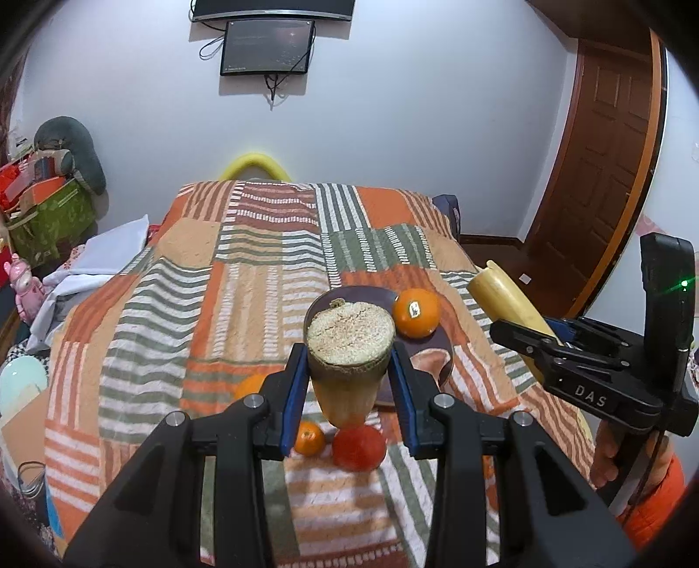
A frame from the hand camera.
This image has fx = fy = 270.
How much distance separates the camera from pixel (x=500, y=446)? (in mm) About 61 mm
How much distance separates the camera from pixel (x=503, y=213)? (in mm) About 1830 mm
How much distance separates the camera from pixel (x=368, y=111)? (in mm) About 1163 mm
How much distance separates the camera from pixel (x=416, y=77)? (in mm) About 1079 mm
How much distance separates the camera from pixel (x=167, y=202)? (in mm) About 1152 mm
